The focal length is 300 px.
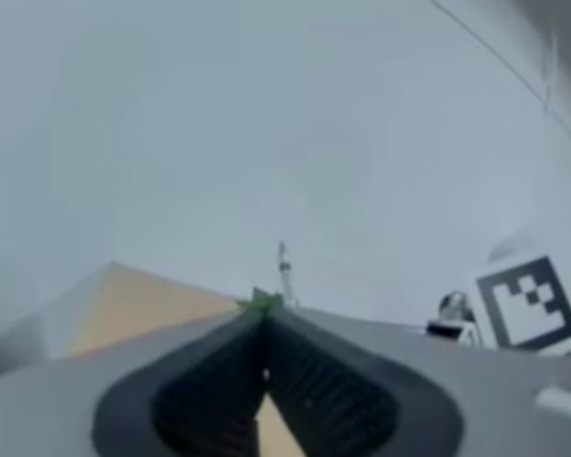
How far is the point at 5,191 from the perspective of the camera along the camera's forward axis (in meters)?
0.648

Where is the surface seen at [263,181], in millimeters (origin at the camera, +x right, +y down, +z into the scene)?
(-67, -144, 924)

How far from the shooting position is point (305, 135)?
94.4cm

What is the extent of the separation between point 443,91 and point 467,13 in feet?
1.632

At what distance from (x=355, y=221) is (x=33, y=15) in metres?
1.247

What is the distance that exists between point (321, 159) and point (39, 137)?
870 millimetres

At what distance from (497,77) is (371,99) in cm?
87.3

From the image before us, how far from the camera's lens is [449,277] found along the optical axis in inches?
53.33

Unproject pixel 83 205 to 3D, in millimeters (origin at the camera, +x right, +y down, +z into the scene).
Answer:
(-565, -45, 743)

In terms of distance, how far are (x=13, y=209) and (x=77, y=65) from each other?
0.458 metres

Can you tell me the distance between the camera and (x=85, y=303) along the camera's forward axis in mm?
793

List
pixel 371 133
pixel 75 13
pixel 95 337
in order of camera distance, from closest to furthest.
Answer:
1. pixel 95 337
2. pixel 75 13
3. pixel 371 133

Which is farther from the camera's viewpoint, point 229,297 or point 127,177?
point 229,297

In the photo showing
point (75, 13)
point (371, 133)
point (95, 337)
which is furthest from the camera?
point (371, 133)

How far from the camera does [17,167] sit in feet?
2.121

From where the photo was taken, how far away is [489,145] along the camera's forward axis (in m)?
1.308

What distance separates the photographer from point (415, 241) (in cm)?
121.7

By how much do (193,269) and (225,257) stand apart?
0.341 feet

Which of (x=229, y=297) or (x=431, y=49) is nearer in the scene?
(x=229, y=297)

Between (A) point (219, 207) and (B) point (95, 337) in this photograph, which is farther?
(A) point (219, 207)

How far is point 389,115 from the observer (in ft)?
3.449

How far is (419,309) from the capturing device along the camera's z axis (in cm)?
131.4

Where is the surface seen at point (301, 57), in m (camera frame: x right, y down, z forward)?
(0.063, -0.553, 0.882)
